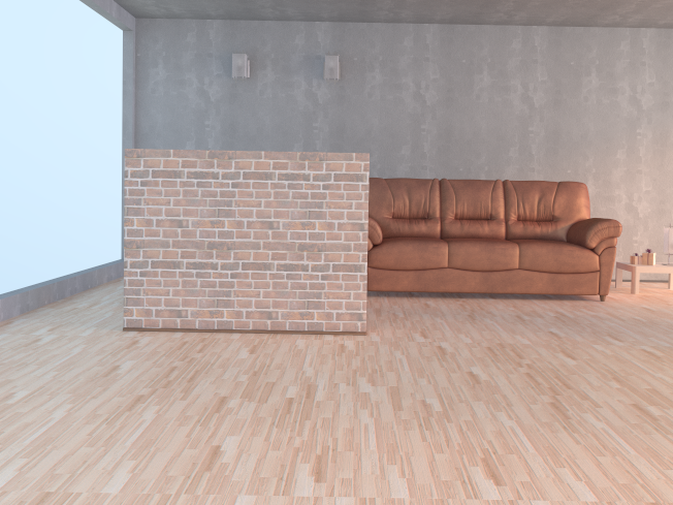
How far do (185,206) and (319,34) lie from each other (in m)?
4.04

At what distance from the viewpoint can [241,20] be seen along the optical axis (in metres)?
8.84

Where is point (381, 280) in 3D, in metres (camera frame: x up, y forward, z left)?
(-0.22, 7.23, -0.36)

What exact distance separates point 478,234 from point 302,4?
2.54 meters

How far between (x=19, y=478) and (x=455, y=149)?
22.2 ft

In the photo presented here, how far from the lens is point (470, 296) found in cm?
740

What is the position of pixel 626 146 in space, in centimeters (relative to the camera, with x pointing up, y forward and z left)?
(104, 885, -282)

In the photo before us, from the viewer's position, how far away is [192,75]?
888 centimetres

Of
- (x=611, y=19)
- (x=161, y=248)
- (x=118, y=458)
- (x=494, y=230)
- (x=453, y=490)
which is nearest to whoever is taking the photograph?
(x=453, y=490)

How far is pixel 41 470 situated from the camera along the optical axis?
8.93ft

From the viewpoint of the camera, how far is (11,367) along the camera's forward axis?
13.9 ft

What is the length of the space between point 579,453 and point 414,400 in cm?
87

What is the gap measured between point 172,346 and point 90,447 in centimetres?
191

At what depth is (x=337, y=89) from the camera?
8.87 m

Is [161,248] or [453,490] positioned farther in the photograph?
[161,248]

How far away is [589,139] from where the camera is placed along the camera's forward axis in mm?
8862

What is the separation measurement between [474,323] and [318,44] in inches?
157

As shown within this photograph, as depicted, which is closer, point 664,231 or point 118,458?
point 118,458

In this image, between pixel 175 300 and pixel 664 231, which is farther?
pixel 664 231

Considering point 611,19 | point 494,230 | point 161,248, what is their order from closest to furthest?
point 161,248 < point 494,230 < point 611,19

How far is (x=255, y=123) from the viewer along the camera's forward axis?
8.90 m

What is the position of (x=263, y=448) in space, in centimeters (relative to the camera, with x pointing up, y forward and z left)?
(-63, 298, 23)

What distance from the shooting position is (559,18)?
27.5 feet
